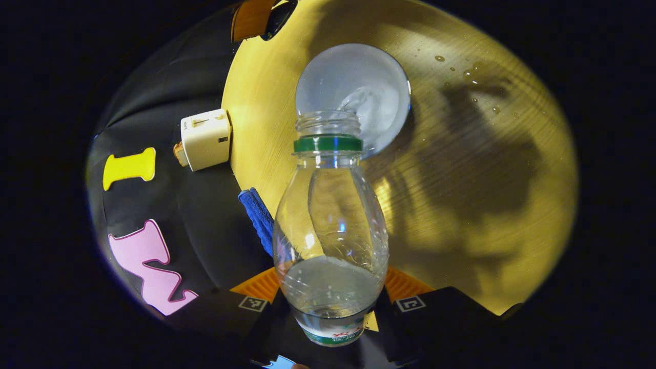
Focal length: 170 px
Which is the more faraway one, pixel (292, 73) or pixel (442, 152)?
pixel (292, 73)

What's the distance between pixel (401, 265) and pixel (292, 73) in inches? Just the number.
12.1

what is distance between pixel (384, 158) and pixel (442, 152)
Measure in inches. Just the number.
2.0

